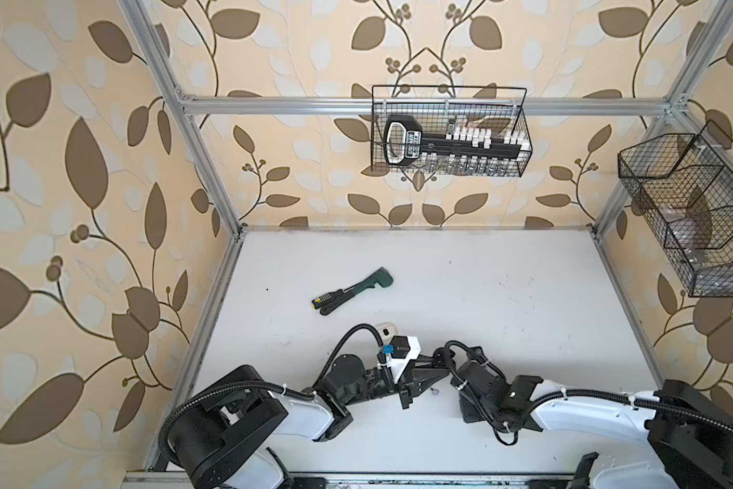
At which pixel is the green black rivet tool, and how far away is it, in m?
(382, 279), 1.086 m
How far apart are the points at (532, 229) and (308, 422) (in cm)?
94.2
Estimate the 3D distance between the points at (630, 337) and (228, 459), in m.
0.967
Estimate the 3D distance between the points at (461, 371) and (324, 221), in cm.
71.9
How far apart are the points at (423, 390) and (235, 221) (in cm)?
85.2
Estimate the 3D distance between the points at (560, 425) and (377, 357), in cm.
29.9
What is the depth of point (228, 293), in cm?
109.0
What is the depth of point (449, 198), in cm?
117.8
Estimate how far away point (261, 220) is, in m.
1.244
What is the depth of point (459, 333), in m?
0.986
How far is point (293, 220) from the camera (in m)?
1.237
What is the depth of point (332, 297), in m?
1.040
